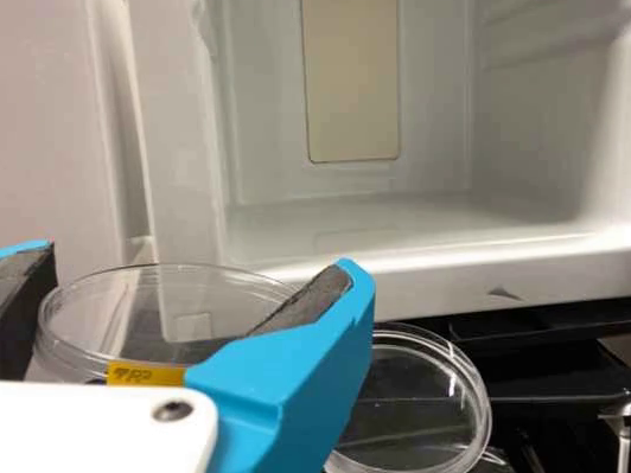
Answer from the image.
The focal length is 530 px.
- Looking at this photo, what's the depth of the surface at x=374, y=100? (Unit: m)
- 0.561 meters
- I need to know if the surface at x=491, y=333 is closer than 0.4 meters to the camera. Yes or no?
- Yes
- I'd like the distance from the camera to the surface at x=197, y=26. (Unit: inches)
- 10.7 inches
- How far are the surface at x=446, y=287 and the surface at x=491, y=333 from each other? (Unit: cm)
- 3.9 centimeters
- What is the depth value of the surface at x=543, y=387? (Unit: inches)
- 12.2 inches
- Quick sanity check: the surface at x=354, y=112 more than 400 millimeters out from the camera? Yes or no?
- Yes
